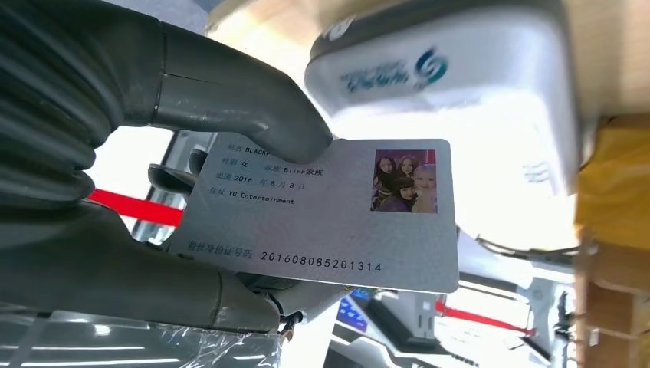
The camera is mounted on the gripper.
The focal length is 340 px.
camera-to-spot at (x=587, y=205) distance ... 15 centimeters.
